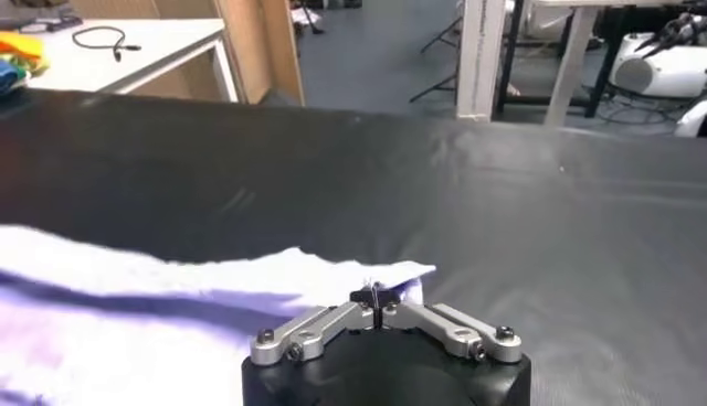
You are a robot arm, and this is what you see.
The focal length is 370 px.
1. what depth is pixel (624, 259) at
32.7 cm or so.
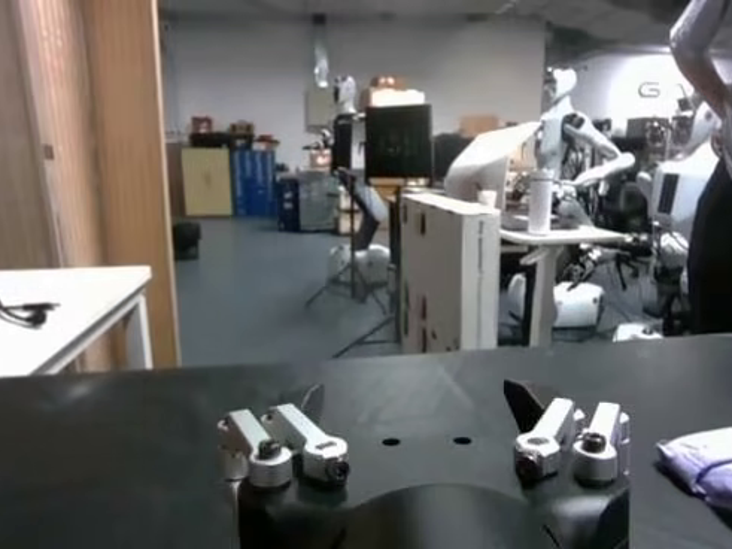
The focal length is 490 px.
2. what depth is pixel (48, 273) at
109.2 cm or so.
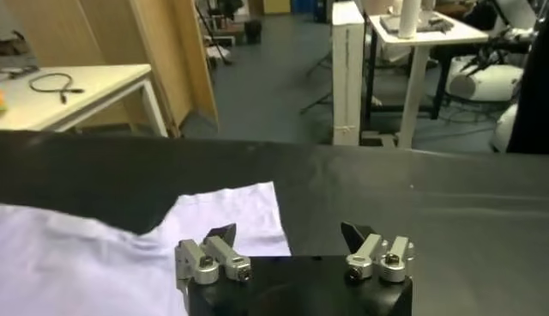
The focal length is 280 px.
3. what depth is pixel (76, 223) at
41.5 cm or so.
